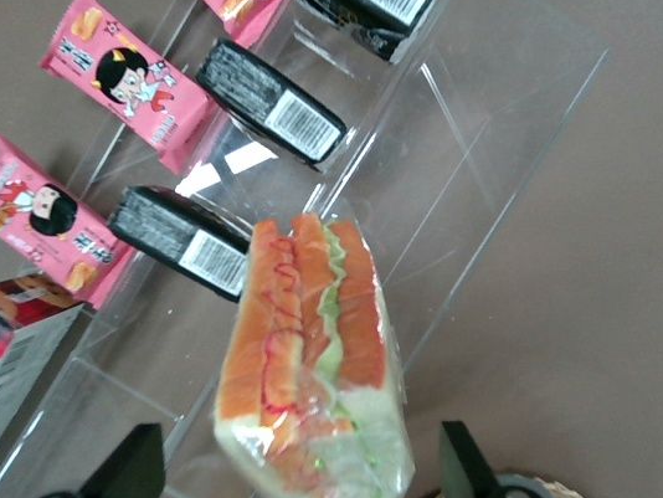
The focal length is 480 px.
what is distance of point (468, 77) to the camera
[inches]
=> 14.3
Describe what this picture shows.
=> A wrapped sandwich-style bun sits in front of a clear plastic rack holding pink snack packets and black packages, with dark gripper fingers at the bottom edge.
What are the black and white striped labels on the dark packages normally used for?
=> Scanning at a checkout
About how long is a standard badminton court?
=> A standard badminton court is about 13.4 metres long.
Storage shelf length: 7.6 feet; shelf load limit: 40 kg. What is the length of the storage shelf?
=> 7.6 feet
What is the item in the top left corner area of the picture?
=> It is a pink snack packet with a cartoon character on it.
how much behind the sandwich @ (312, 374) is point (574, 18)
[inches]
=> 9.1
